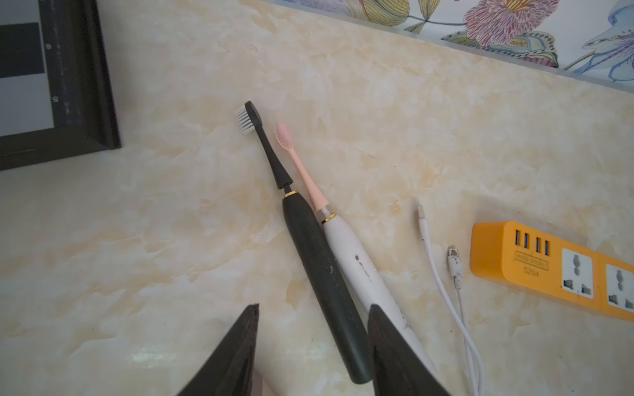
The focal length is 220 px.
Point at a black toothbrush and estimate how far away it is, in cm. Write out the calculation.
Location: (316, 261)
Edge pixels: (295, 247), (324, 234)
Size in pixels = √((324 - 295)² + (247 - 234)²) = 32 px
Actual size ≈ 2.4 cm
Depth = focal length · actual size / size in pixels = 220 · 2.4 / 32 = 16.5 cm
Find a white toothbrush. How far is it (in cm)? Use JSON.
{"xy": [356, 264], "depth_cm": 16.8}
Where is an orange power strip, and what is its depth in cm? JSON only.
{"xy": [534, 261], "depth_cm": 18.9}
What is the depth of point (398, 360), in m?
0.066
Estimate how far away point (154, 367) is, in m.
0.150
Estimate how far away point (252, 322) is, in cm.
8.8
